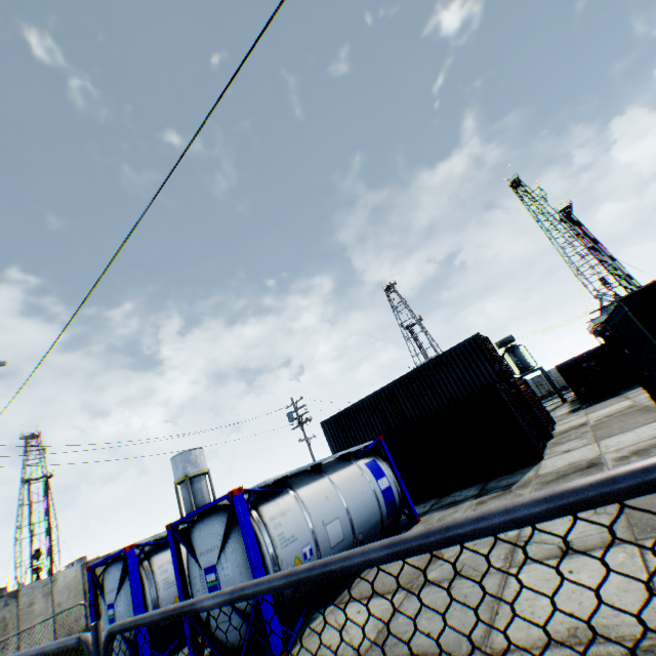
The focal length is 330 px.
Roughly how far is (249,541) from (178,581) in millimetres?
2825

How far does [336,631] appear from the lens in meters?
6.05

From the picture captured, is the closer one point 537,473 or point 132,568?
point 132,568

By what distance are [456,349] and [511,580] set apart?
14285 millimetres

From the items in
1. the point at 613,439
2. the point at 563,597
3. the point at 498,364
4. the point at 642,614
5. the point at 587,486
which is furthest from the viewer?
the point at 498,364

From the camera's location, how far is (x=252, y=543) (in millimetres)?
6590

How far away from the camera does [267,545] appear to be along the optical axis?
6.82m

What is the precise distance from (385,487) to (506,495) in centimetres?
359

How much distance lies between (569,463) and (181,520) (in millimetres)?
11069

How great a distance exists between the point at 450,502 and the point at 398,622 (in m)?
7.41

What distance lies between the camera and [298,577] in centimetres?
129

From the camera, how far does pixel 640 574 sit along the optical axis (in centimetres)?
400

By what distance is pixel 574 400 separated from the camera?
27.9m

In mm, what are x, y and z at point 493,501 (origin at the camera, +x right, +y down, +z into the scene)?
(4866, 5107, 9641)

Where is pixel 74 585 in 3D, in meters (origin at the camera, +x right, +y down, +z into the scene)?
(-12.63, 12.83, 16.33)

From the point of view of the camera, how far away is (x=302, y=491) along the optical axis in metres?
8.54

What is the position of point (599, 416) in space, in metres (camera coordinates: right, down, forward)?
(12.73, 4.16, 15.41)

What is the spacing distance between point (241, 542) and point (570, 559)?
589cm

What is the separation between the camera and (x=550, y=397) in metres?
46.5

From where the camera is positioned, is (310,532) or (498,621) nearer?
(498,621)

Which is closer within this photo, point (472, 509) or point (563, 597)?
point (563, 597)

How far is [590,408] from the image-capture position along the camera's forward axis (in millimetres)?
19094

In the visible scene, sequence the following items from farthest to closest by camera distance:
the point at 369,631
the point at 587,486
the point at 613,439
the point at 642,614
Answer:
the point at 613,439
the point at 369,631
the point at 642,614
the point at 587,486
